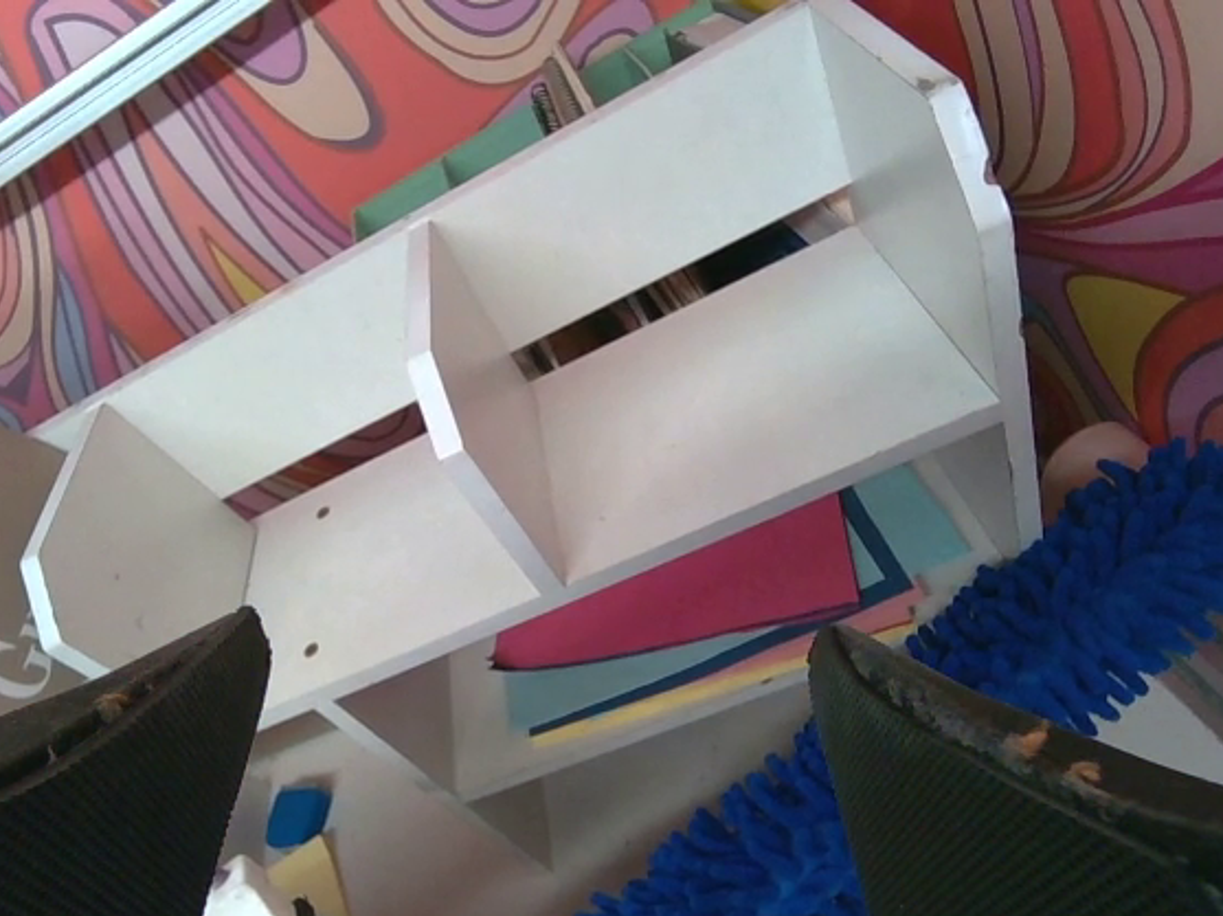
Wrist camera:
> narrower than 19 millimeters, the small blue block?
no
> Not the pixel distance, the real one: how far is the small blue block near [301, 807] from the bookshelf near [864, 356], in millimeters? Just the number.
531
